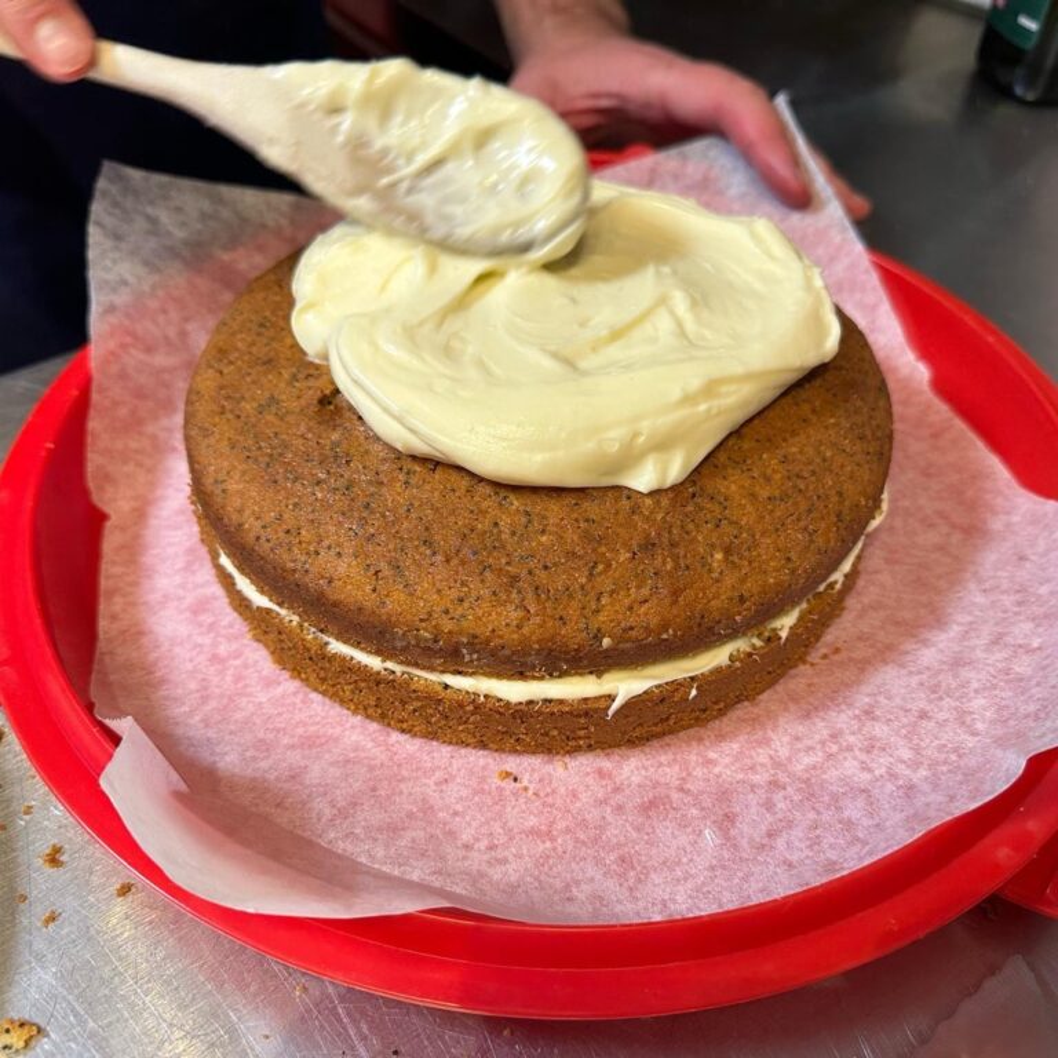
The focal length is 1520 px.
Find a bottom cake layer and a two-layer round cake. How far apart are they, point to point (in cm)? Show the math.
Bottom cake layer: at (529, 715), depth ≈ 45.0 cm
Two-layer round cake: at (539, 477), depth ≈ 42.8 cm
Offset in the image plane ≈ 7.0 cm
Depth offset = 45.0 - 42.8 = 2.2 cm
Distance = sqrt(offset in the image plane^2 + depth offset^2) = sqrt(7.0^2 + 2.2^2) = 7.3 cm
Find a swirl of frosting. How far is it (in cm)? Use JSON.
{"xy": [569, 343], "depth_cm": 44.9}
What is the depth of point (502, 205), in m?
0.46
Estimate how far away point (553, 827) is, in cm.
44.4
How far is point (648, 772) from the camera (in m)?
0.46
